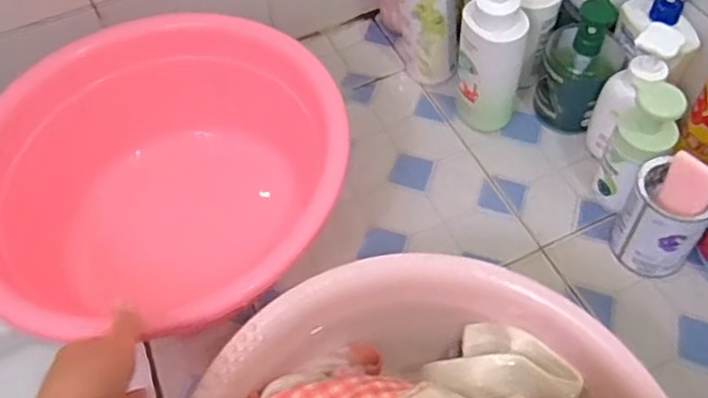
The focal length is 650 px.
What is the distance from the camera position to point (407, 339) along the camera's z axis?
1.965 ft

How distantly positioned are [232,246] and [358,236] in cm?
14.5

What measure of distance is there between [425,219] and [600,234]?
0.181 metres

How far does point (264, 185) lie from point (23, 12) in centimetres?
32.3

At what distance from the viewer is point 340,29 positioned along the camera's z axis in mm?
884

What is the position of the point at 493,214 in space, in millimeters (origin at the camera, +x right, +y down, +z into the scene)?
(152, 15, 725)

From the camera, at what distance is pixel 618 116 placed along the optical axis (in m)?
0.680

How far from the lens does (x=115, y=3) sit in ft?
2.348

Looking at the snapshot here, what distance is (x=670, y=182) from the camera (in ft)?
2.042

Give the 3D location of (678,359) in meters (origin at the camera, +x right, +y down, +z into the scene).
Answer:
(0.297, 0.144, 0.624)

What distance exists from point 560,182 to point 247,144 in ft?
1.157

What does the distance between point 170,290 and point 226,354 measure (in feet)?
0.806

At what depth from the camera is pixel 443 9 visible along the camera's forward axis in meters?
0.724

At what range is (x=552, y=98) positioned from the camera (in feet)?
2.440

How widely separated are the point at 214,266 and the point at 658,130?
1.596 ft

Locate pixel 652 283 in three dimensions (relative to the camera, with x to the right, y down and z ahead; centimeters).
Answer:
(29.1, 8.1, 65.7)

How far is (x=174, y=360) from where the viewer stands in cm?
66.6

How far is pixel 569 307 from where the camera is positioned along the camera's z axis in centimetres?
52.2
